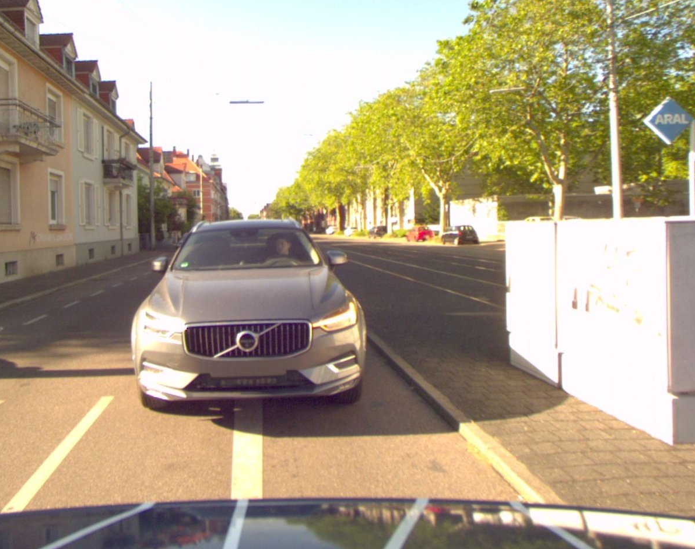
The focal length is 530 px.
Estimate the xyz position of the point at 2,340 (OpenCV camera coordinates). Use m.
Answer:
(-5.61, 1.10, 7.74)

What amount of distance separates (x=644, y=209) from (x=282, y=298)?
50.8m

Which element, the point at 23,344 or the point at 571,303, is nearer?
the point at 571,303

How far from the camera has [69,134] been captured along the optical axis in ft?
63.3

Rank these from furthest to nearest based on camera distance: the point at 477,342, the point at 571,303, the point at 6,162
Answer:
the point at 6,162 → the point at 477,342 → the point at 571,303

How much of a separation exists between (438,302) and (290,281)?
6203mm

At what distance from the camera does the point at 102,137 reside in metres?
24.1

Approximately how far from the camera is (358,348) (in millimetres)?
4319

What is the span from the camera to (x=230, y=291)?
472cm

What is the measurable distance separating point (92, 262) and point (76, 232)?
250 cm

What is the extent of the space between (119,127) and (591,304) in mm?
27727

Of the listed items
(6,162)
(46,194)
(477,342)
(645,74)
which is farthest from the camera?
(645,74)

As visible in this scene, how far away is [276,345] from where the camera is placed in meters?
3.80

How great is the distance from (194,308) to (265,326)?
67cm

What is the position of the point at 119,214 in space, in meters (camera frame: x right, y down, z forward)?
(-12.80, -3.29, 27.29)

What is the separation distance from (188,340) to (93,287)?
1286cm

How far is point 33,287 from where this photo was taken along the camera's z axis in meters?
13.8

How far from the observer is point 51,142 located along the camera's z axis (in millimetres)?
15094

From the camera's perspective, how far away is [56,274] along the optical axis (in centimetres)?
1762

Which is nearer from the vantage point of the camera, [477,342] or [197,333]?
[197,333]

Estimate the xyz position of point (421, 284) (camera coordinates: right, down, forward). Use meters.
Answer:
(1.66, 0.20, 14.11)

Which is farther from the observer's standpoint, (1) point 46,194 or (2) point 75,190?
(2) point 75,190

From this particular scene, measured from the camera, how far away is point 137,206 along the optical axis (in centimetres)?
3229
